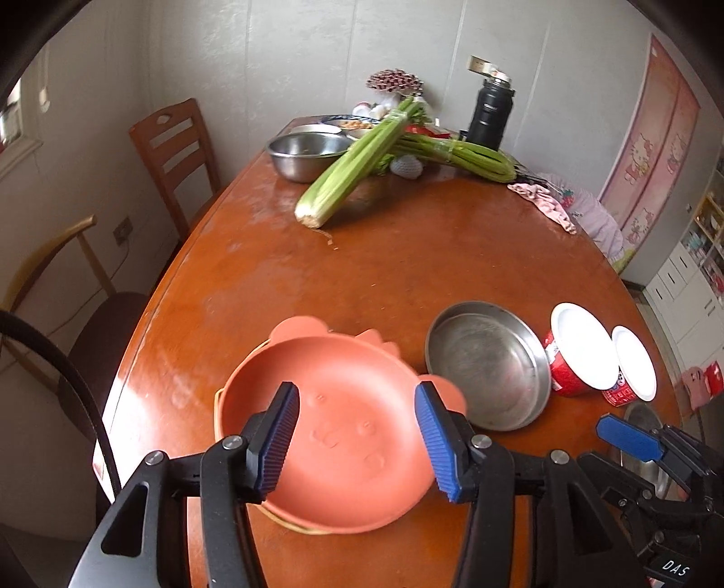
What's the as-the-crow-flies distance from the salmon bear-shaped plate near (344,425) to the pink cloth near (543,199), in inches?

26.2 inches

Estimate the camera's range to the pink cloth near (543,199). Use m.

0.517 metres

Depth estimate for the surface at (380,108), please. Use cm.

68.9 centimetres

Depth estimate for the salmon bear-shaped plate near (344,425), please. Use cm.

18.9 centimetres

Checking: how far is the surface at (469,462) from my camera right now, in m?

0.071 metres

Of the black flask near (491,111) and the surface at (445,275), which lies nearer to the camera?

The surface at (445,275)

